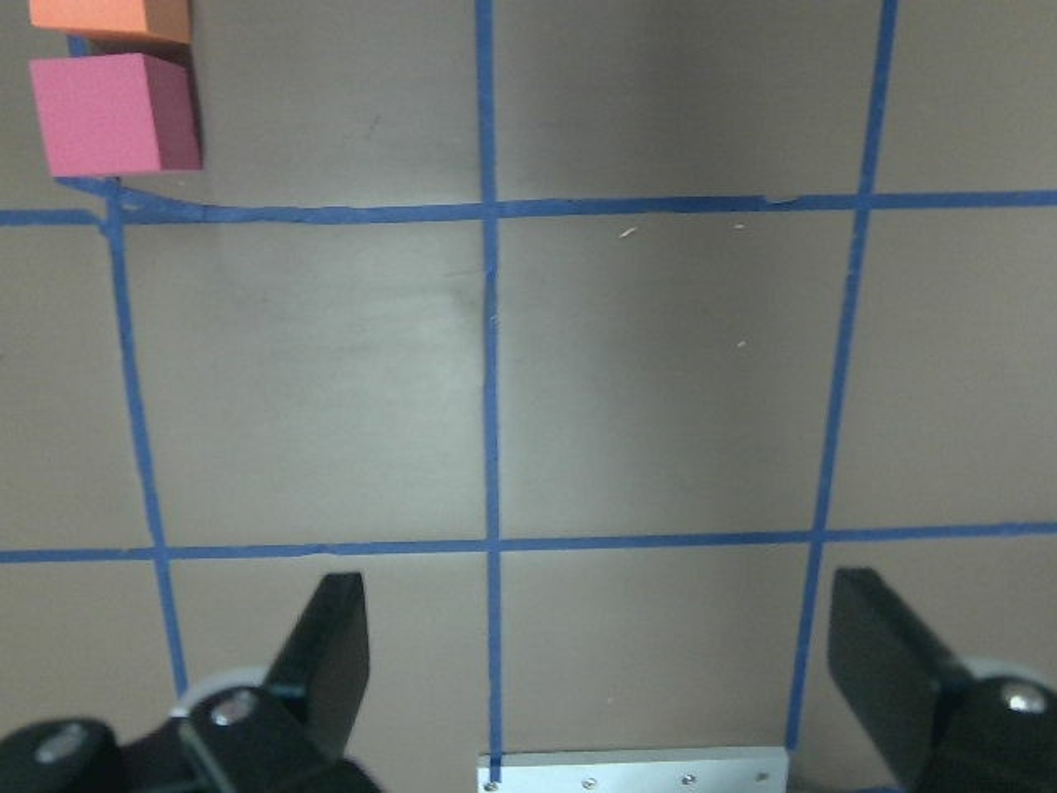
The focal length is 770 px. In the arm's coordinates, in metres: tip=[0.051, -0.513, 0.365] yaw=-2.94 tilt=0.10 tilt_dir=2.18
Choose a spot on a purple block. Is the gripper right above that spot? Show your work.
Purple block: at (116, 114)
Spot straight below the gripper: (548, 290)
Gap right in the picture ≈ -0.228 m
Gap up in the picture ≈ 0.111 m
Picture right, in the arm's axes = (cos(yaw), sin(yaw)) = (cos(-2.94), sin(-2.94)) = (-0.980, -0.200)
Picture up, in the arm's axes = (-sin(yaw), cos(yaw)) = (0.200, -0.980)
Move = gap right × picture right + gap up × picture up = -0.228 × (-0.980, -0.200) + 0.111 × (0.200, -0.980) = (0.246, -0.063) m
New position = tip + move = (0.051, -0.513) + (0.246, -0.063) = (0.297, -0.576) m
Distance to move = √(0.246² + (-0.063)²) = 0.254 m
Lined up (within 0.02 m)? 0.254 ≥ 0.02, so no
